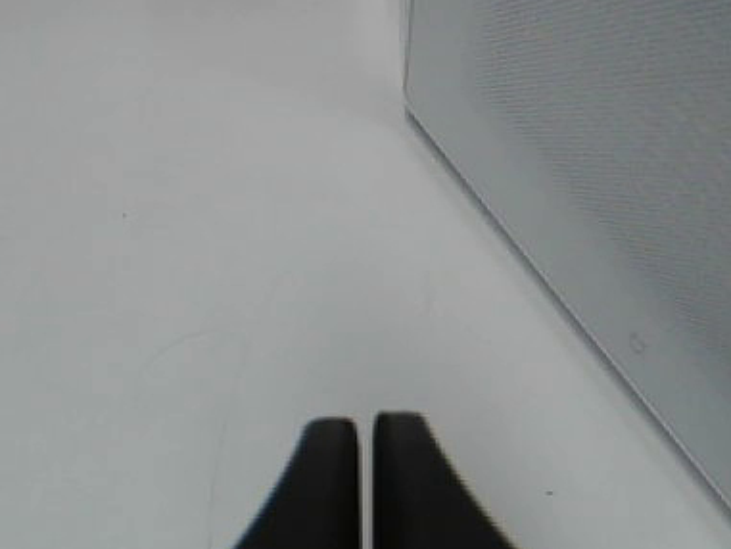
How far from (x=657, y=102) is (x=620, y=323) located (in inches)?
4.25

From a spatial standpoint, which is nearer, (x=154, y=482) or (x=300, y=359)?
(x=154, y=482)

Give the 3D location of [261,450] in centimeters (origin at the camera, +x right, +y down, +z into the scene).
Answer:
(-4.2, 7.1, 38.1)

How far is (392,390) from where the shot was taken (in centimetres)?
39.7

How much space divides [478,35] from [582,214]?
84mm

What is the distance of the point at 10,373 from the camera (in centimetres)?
39.8

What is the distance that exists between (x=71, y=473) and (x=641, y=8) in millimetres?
269

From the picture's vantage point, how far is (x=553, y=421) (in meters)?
0.391

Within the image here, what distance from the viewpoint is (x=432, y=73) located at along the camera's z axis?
0.435 meters

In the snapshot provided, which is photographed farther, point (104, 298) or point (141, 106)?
point (141, 106)

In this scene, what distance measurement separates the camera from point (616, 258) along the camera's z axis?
363mm

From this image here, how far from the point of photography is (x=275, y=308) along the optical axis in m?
0.418

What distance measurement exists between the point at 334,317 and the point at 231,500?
9.2 cm

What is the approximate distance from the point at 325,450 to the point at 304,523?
2.0 cm

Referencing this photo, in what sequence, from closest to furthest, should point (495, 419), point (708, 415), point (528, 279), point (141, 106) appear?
point (708, 415), point (495, 419), point (528, 279), point (141, 106)

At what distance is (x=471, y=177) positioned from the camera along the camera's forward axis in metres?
0.447

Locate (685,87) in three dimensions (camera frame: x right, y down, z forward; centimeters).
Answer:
(9.7, -5.7, 29.0)

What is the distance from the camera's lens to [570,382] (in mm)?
401

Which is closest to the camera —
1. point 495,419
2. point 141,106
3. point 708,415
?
point 708,415

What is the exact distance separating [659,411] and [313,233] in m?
0.171

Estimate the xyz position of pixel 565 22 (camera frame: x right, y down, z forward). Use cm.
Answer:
(6.9, -8.7, 33.0)

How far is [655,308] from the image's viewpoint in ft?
1.164
